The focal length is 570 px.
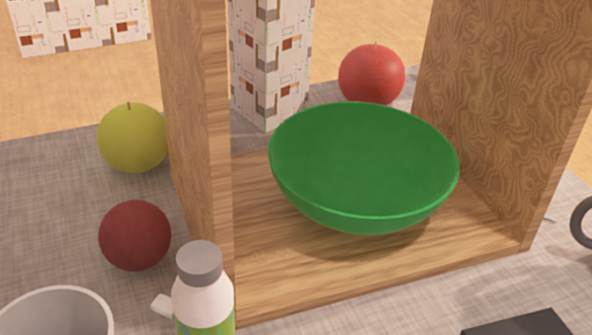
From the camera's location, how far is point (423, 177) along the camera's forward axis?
22.75 inches

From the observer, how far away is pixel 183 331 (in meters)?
0.39

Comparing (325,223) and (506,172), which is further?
(506,172)

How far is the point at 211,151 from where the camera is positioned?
0.35 m

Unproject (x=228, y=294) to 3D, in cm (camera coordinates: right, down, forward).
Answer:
(-4.6, 8.7, 38.8)

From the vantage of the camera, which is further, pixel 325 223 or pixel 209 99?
pixel 325 223

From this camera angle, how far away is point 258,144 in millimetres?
665

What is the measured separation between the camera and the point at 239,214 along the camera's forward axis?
555 millimetres

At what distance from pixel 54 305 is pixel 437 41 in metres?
0.45

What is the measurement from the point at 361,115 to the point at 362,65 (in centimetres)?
9.5

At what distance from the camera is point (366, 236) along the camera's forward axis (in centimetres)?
54.1

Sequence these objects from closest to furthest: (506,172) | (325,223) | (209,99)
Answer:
(209,99) < (325,223) < (506,172)

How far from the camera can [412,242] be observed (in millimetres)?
537

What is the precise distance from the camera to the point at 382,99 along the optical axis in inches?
27.44

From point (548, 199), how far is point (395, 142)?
16.1 cm

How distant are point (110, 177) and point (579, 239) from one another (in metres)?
0.47

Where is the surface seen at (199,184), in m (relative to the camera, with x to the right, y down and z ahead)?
(-0.071, 0.012, 0.418)

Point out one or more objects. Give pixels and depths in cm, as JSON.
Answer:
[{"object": "bowl", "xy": [362, 166], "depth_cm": 61.2}, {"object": "bottle", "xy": [203, 311], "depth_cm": 37.8}, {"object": "ball", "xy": [135, 236], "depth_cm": 47.1}]
